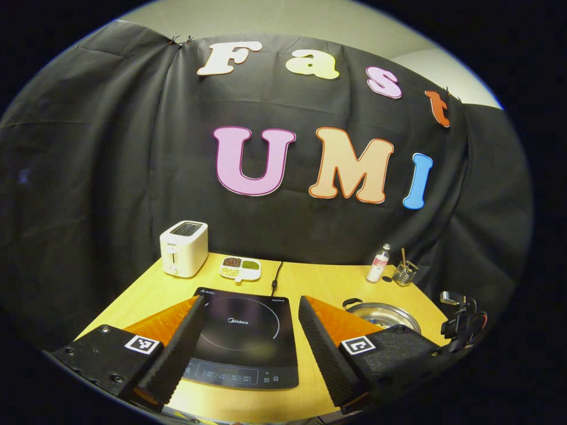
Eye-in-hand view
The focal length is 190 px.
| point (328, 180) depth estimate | 68.6 cm |
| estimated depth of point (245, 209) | 71.7 cm |
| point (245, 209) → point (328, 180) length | 34.0 cm |
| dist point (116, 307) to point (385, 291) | 91.9 cm |
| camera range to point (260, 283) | 60.4 cm |
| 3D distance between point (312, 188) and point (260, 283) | 42.8 cm |
